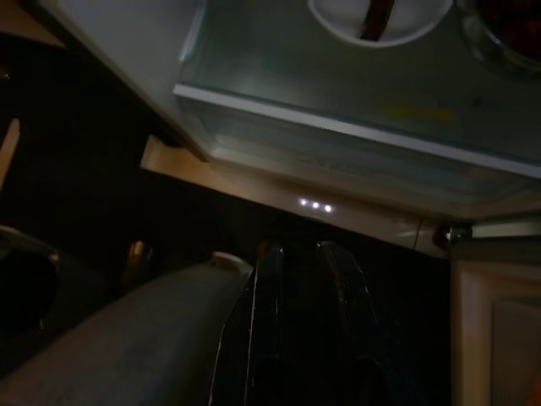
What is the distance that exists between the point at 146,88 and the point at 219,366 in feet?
1.243

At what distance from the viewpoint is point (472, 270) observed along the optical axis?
57.0cm

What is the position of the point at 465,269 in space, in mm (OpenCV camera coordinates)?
(334, 121, 585)

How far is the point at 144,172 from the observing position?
805 mm

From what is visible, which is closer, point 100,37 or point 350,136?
point 100,37

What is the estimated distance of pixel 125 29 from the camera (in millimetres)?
312

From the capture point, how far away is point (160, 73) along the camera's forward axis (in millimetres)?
394

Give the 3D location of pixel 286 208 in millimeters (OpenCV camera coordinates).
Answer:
(34, 21, 749)

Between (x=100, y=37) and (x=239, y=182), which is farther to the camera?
(x=239, y=182)

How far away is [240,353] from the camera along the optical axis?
0.064 m

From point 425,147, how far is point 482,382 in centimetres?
39.5

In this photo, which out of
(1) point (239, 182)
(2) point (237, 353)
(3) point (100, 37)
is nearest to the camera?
(2) point (237, 353)

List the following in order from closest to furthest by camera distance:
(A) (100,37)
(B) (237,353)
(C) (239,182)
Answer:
(B) (237,353)
(A) (100,37)
(C) (239,182)

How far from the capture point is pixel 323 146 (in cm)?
48.6

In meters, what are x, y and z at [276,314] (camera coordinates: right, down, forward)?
(0.001, 0.024, 0.070)

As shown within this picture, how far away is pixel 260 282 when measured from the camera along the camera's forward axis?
0.078 metres

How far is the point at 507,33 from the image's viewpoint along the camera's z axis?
1.223 ft

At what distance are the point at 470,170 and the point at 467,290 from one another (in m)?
0.256

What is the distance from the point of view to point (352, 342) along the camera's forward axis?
0.206 ft

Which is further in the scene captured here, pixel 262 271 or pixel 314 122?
pixel 314 122

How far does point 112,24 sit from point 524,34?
16.46 inches

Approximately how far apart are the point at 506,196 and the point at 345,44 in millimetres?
319

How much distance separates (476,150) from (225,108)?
30.7 cm
